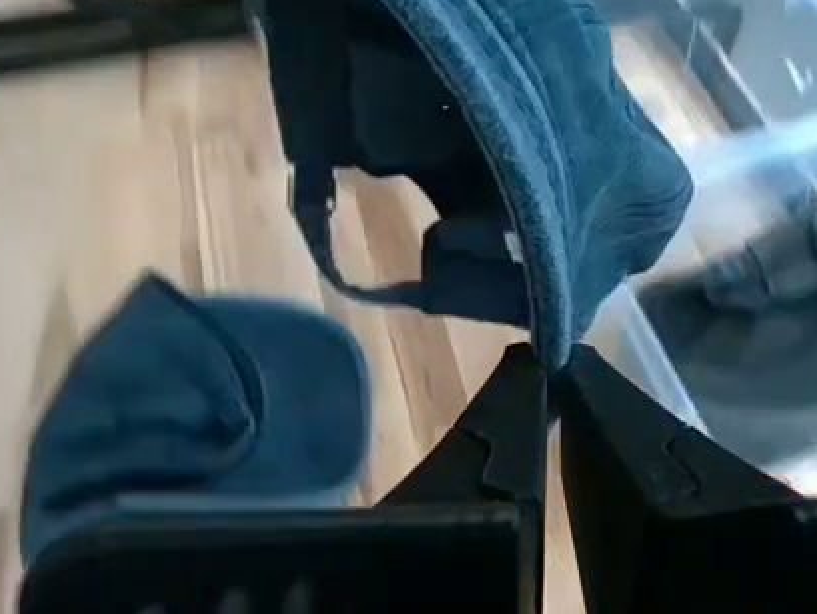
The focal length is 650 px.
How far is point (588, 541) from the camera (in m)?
0.082
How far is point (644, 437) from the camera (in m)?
0.072
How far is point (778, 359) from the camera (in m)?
0.414
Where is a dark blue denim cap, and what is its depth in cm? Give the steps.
Location: (206, 419)
Opposite edges: (36, 428), (364, 367)
Size in the image = sqrt((364 - 36)^2 + (428 - 367)^2) = 334 px
Actual size: about 21.8 cm
Distance = focal length * actual size / size in the image = 650 * 21.8 / 334 = 42.4 cm
